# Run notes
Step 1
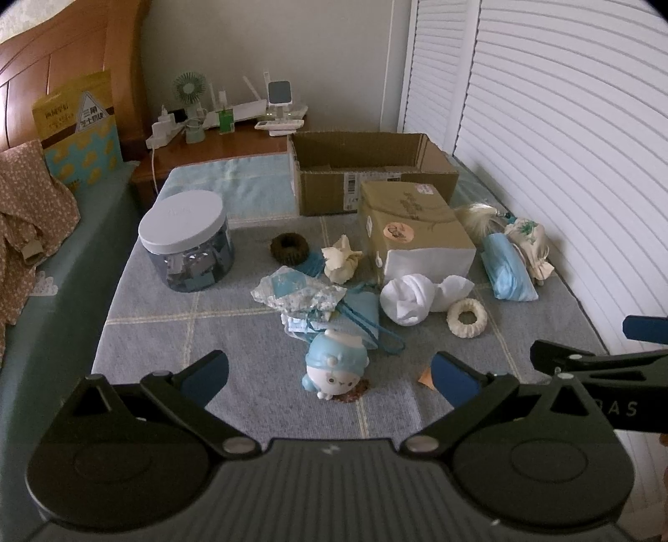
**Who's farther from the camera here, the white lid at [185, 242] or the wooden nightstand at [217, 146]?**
The wooden nightstand

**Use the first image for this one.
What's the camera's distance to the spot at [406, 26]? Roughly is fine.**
75 cm

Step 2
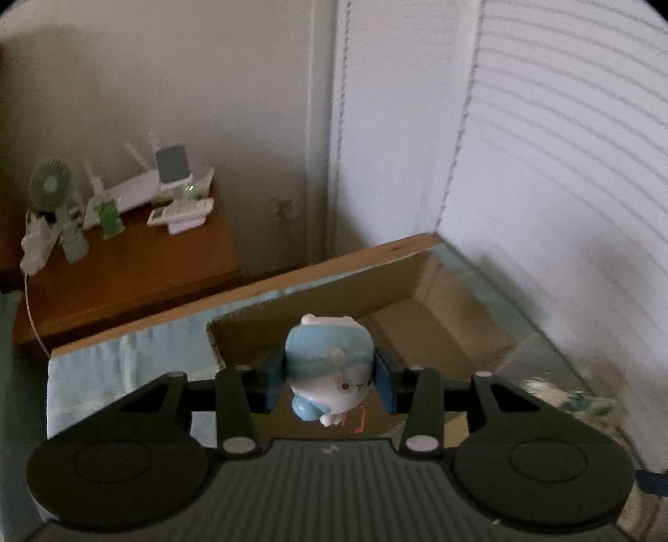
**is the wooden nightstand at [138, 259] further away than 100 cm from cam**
No

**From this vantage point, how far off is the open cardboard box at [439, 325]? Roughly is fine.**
32 cm

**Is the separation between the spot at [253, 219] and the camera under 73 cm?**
No

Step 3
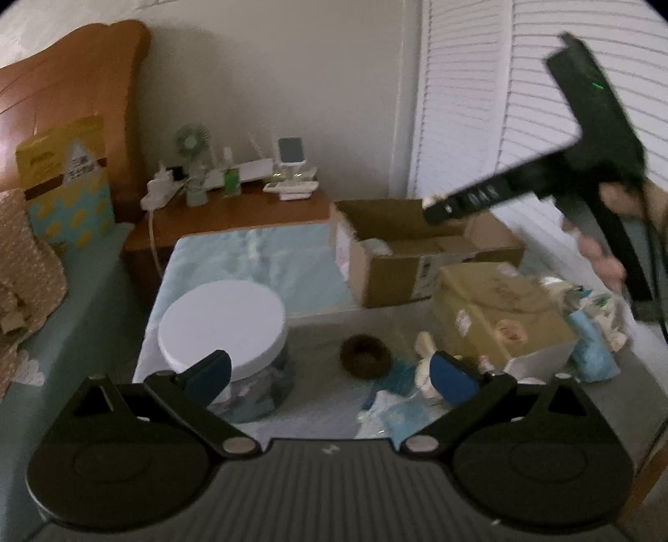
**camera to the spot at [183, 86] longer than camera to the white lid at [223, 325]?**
Yes

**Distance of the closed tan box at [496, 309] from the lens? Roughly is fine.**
24 cm

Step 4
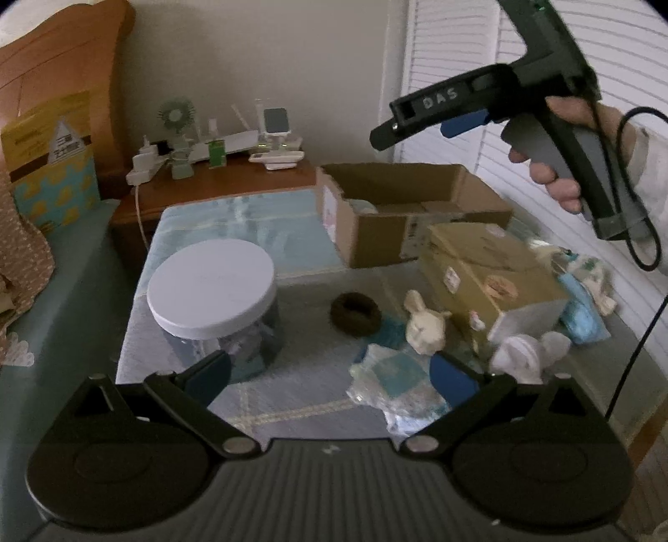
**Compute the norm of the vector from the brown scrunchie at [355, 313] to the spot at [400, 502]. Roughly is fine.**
23 cm

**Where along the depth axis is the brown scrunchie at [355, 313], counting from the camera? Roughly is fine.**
28 cm

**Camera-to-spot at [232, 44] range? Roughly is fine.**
69 cm

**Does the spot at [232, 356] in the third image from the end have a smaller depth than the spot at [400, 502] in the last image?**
No

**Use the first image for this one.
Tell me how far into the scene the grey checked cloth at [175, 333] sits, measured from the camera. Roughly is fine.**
28 cm

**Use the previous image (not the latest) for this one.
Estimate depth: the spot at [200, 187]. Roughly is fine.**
71 cm

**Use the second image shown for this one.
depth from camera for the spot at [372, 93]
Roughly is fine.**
58 cm

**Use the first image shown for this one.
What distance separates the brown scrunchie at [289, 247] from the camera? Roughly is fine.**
36 cm

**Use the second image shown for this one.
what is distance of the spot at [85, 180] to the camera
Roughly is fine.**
57 cm

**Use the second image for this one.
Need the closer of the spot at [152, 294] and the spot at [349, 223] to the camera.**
The spot at [152, 294]

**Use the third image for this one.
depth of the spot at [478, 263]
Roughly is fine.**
30 cm

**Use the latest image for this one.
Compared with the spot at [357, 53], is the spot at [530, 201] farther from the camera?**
No

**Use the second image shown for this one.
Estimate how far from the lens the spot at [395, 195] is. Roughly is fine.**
62 cm

